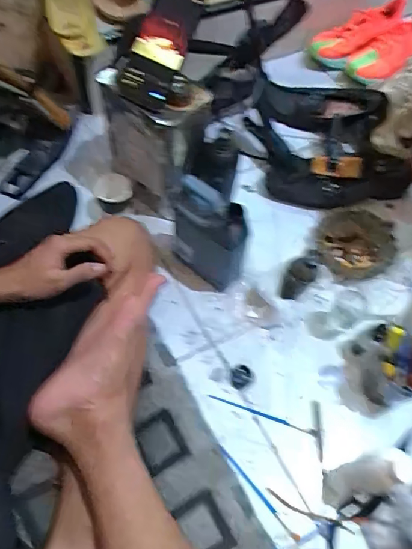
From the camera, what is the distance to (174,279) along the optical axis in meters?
0.758

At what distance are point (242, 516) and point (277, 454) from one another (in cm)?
10.6

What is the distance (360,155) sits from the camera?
2.874 ft

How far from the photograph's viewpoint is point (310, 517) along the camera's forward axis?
59.8 centimetres

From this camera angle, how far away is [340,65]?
103.9 cm

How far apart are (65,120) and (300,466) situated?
70.7cm

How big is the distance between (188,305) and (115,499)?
1.079 feet

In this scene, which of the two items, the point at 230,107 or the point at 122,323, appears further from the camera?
the point at 230,107

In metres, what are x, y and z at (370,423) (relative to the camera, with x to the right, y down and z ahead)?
(0.247, 0.224, 0.666)

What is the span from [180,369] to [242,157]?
18.79 inches

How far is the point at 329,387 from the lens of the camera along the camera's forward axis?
0.695 metres

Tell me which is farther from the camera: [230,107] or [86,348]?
[230,107]

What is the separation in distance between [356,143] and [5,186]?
27.67 inches

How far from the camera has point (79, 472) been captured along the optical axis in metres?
0.521

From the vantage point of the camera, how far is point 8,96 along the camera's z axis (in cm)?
79.8

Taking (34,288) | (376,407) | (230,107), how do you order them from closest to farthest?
1. (34,288)
2. (376,407)
3. (230,107)

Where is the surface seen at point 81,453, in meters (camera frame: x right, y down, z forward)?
(-0.144, 0.207, 0.514)

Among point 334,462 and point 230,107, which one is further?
point 230,107

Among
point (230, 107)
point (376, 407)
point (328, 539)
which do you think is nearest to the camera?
point (328, 539)

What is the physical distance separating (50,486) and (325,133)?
83.8 cm

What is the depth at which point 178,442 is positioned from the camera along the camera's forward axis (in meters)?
0.596

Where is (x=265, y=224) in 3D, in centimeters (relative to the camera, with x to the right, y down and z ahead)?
(11.5, -9.6, 84.8)

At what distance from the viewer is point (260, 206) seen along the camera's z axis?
2.863ft
